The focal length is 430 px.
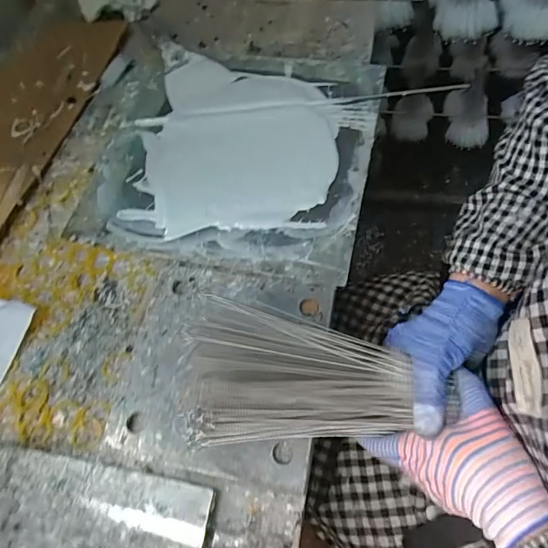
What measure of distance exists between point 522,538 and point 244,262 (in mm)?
330

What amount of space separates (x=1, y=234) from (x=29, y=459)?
10.29 inches

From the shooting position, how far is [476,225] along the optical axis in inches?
15.43

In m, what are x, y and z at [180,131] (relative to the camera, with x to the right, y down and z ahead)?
(-0.120, -0.184, 0.549)

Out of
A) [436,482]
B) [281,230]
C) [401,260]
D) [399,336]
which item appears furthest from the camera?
[401,260]

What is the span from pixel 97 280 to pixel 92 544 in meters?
0.250

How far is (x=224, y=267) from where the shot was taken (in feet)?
1.535

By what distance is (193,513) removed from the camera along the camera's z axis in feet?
1.191

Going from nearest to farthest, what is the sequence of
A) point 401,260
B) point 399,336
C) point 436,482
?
1. point 436,482
2. point 399,336
3. point 401,260

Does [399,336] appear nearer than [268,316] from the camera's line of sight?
Yes

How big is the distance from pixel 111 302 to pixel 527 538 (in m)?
0.416

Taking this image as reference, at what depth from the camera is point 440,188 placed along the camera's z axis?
1.255 meters

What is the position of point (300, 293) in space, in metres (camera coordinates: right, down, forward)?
(0.029, 0.020, 0.449)

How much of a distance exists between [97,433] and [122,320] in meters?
0.112

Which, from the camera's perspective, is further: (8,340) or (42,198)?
(42,198)

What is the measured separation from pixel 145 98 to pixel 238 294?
0.329m

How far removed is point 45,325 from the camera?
0.459m

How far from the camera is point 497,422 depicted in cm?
33.5

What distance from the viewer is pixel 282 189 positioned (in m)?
0.510

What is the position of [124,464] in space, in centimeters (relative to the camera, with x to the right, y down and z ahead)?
(-13.4, 17.1, 38.9)

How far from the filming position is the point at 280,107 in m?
0.558

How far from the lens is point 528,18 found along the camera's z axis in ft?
2.527

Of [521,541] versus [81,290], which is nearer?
[521,541]
